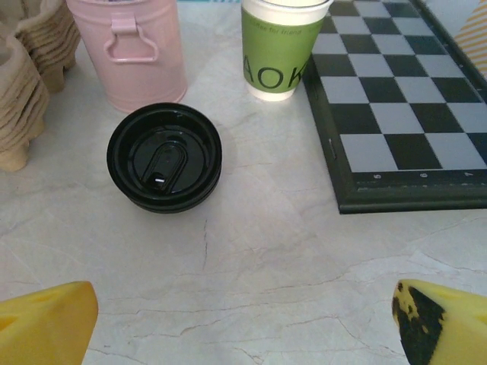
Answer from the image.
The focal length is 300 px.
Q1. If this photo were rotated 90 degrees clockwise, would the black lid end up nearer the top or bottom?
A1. Top

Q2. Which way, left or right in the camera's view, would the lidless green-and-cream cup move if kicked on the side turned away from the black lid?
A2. Left

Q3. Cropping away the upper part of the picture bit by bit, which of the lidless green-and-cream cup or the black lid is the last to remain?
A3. The black lid

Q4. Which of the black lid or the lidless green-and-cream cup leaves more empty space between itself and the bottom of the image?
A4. The lidless green-and-cream cup

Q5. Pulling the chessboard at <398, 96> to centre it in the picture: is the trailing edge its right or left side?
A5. Right

